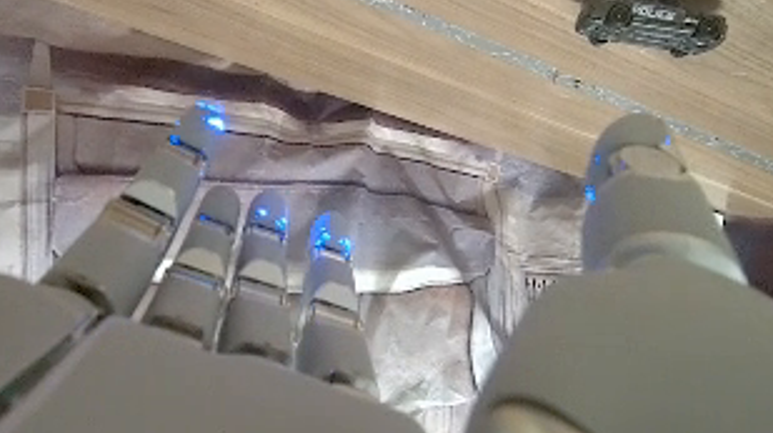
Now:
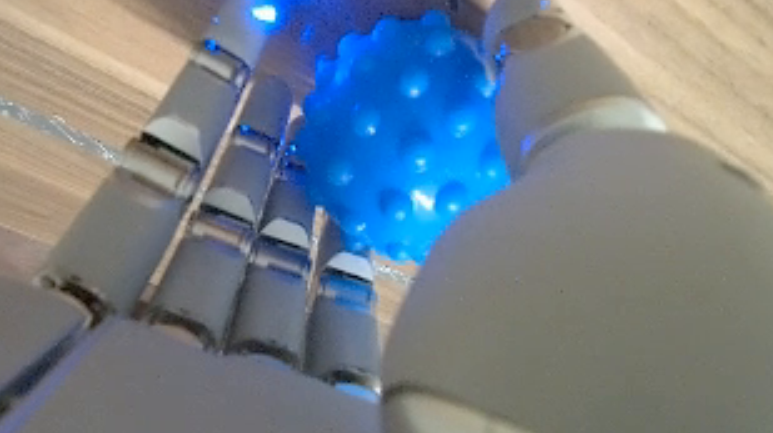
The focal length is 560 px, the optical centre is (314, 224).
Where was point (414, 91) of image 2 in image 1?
out of view
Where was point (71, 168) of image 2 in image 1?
out of view
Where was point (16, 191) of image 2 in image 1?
out of view
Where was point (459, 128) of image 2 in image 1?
out of view
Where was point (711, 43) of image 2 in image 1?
out of view
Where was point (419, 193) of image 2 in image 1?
out of view
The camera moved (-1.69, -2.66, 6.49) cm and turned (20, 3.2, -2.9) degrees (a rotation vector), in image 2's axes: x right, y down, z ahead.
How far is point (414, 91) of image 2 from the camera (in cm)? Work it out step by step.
Match in image 1: out of view, so can't triangulate
Estimated depth ~ 12.5 cm
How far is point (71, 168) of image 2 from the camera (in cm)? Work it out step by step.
Match in image 1: out of view, so can't triangulate
Estimated depth ~ 32.6 cm
